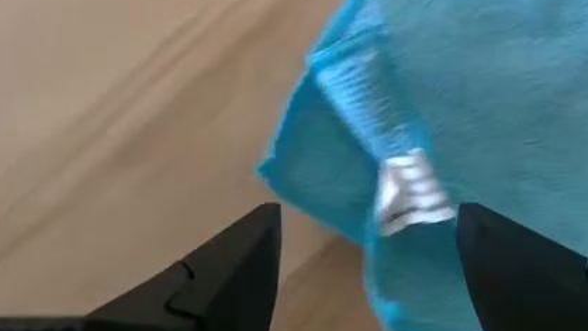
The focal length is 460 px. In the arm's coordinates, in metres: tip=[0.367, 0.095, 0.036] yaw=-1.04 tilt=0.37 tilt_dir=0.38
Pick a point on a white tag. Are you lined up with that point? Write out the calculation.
White tag: at (410, 193)
Where the gripper would land: (360, 207)
Offset right in the picture ≈ 0.012 m
Offset up in the picture ≈ 0.007 m
Picture right, in the arm's axes = (cos(yaw), sin(yaw)) = (cos(-1.04), sin(-1.04)) = (0.506, -0.862)
Picture up, in the arm's axes = (-sin(yaw), cos(yaw)) = (0.862, 0.506)
Move = offset right × picture right + offset up × picture up = 0.012 × (0.506, -0.862) + 0.007 × (0.862, 0.506) = (0.012, -0.007) m
Goal = tip + move = (0.367, 0.095) + (0.012, -0.007) = (0.379, 0.088) m
Distance to move = √(0.012² + (-0.007)²) = 0.014 m
Lined up (within 0.02 m)? 0.014 < 0.02, so yes
